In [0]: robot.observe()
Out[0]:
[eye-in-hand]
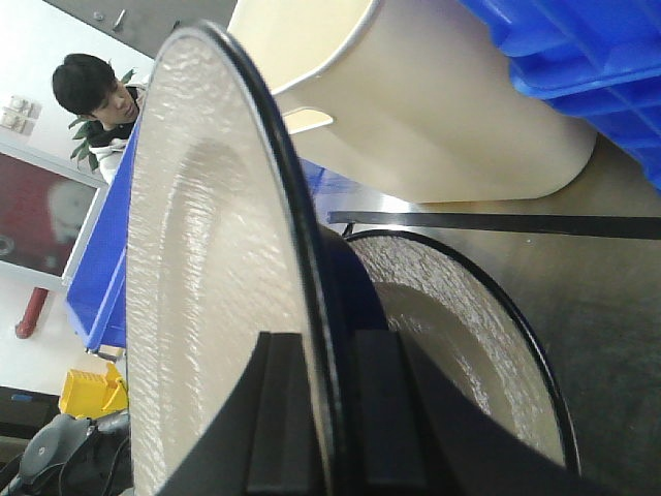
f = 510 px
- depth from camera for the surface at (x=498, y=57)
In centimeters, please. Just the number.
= 29.6
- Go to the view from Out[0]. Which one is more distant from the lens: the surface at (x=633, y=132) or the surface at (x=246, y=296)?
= surface at (x=633, y=132)
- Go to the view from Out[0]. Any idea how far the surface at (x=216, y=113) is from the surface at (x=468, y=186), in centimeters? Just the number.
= 30.3
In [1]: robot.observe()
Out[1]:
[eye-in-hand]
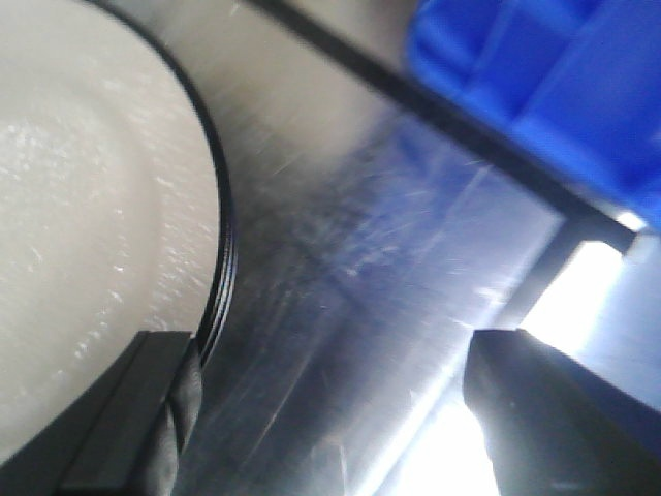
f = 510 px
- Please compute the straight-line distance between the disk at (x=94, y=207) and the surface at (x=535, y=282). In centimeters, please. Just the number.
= 21.3
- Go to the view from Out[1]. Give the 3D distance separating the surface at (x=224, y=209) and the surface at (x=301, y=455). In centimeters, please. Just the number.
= 12.4
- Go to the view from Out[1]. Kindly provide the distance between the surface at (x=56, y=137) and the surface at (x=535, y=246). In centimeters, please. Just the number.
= 23.7
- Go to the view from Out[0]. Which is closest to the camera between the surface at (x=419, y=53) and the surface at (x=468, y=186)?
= surface at (x=419, y=53)
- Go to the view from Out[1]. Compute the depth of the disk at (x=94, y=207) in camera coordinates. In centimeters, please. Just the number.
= 22.6
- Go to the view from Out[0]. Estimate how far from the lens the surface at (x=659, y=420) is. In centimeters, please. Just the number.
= 28.5
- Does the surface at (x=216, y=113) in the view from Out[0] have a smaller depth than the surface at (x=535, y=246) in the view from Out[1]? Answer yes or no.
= yes
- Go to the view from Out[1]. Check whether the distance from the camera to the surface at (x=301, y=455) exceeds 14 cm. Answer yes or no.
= yes
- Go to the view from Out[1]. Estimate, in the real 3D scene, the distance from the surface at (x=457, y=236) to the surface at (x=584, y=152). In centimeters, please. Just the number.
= 7.5
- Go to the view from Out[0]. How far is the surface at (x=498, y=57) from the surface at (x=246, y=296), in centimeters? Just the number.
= 20.8
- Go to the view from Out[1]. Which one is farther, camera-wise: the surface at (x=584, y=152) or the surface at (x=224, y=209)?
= surface at (x=584, y=152)
